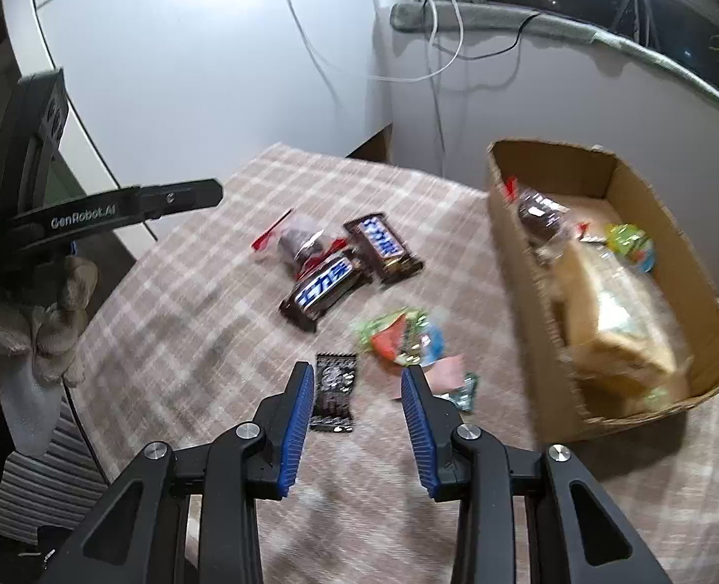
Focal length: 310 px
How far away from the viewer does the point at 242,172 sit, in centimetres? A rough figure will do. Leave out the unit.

40

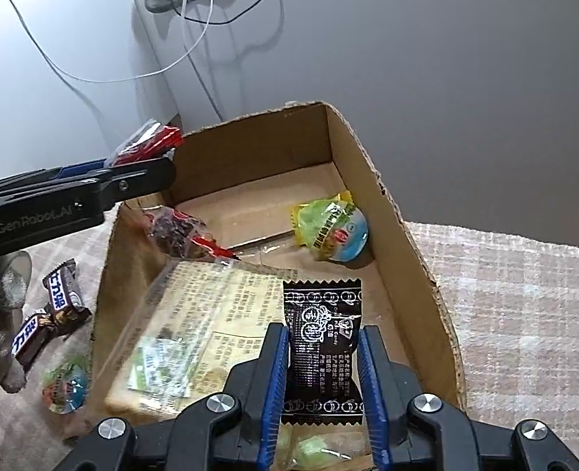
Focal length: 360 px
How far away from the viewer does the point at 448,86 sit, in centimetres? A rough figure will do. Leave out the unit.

50

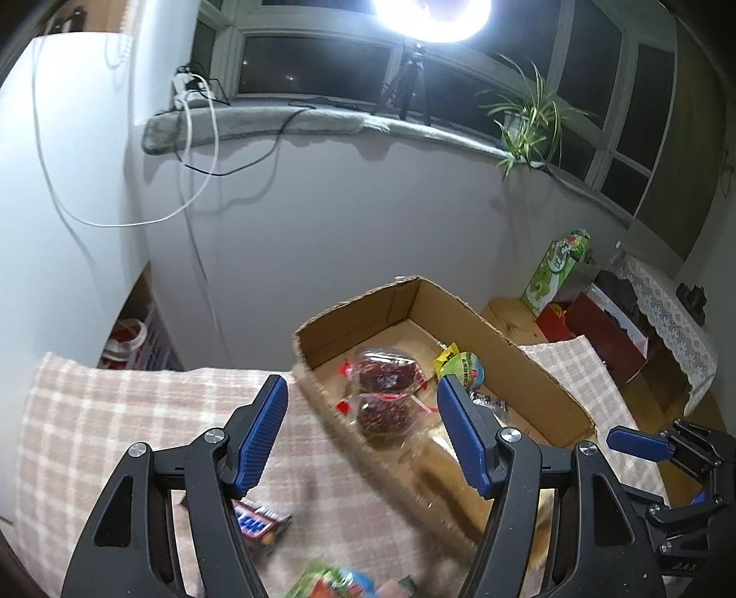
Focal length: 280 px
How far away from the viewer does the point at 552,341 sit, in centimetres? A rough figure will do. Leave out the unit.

71

